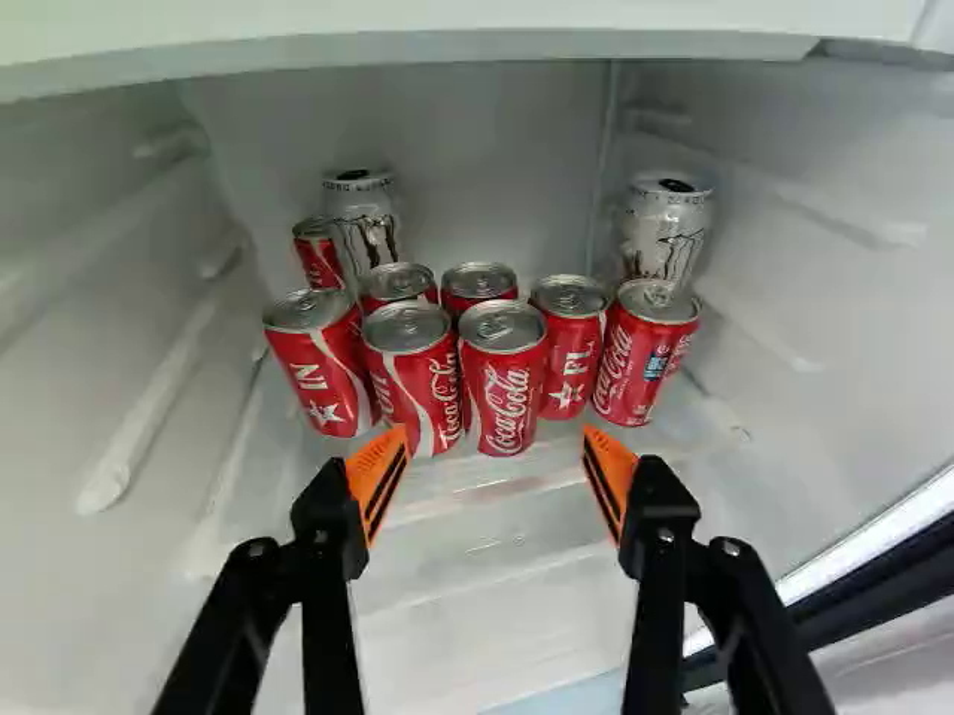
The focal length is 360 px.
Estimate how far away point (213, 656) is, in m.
0.08
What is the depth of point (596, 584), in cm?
52.1
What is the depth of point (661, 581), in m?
0.10
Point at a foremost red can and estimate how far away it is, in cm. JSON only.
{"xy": [313, 328], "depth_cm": 21.2}
